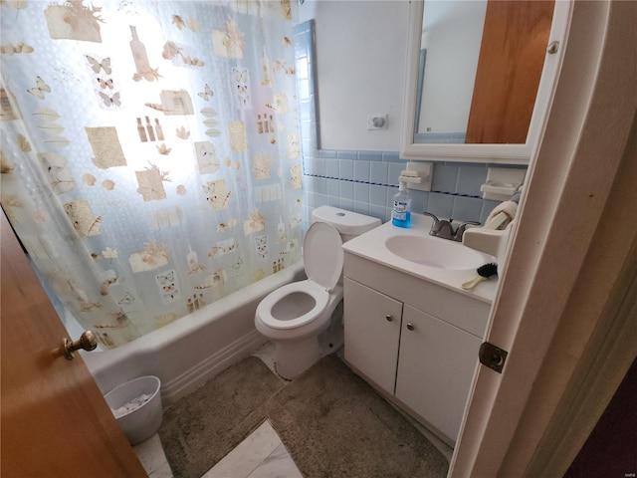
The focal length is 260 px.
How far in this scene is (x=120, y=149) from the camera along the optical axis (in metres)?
1.07

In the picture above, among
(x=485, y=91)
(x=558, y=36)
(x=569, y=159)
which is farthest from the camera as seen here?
(x=485, y=91)

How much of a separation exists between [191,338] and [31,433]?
103cm

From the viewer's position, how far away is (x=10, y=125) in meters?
0.86

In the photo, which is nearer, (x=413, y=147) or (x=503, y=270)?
(x=503, y=270)

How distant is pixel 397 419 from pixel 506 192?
110 cm

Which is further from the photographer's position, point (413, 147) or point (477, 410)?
point (413, 147)

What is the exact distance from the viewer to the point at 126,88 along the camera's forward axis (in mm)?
1026

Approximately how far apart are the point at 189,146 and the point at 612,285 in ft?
4.67

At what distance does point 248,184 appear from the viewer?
4.89 ft

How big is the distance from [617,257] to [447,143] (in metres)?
0.93

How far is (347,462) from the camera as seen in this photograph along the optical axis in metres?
1.06

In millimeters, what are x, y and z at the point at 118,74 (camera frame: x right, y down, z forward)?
(-778, -643, 1002)

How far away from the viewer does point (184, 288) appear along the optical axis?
1.40 metres

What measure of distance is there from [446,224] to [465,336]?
0.48 meters

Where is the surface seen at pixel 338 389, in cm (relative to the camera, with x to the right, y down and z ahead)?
(11, 79, 135)

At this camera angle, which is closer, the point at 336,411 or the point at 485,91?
the point at 485,91

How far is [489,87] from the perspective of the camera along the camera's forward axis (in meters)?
0.96

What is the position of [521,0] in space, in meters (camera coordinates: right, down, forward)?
(0.66, -0.78, 0.84)

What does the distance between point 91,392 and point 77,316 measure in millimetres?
657

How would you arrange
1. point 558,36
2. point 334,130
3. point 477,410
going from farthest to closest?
point 334,130
point 558,36
point 477,410

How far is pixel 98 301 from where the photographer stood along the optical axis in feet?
3.77

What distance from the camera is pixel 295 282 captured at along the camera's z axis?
67.6 inches
